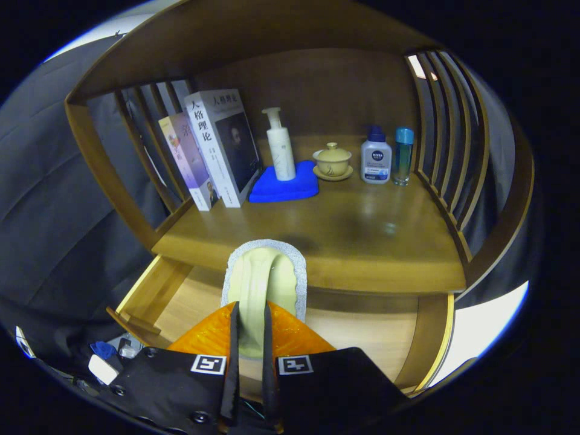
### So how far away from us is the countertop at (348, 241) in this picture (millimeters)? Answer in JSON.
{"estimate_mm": 263}

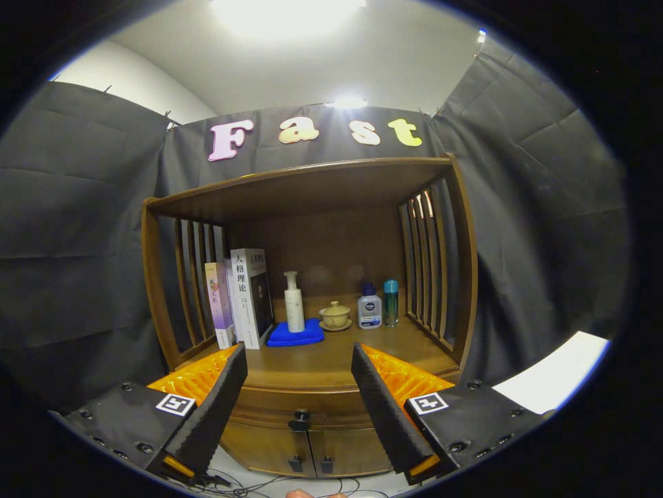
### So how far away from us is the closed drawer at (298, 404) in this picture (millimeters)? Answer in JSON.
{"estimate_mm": 270}

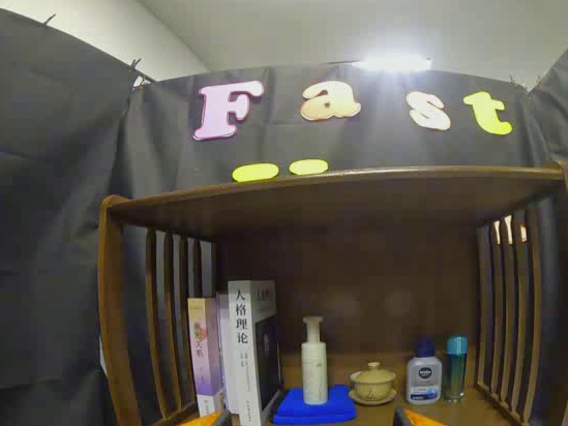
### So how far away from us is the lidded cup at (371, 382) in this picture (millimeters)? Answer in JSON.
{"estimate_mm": 465}

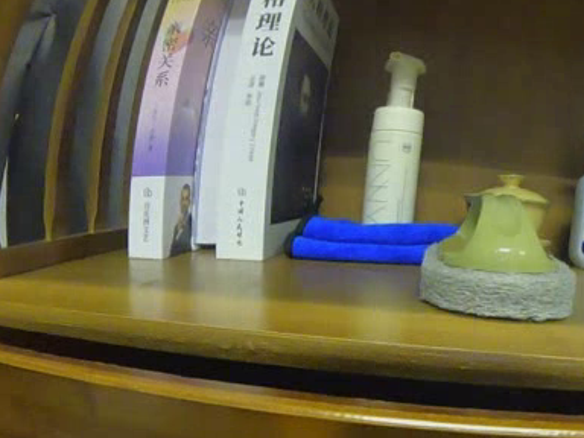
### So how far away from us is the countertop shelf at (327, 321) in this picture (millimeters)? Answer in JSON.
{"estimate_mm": 176}

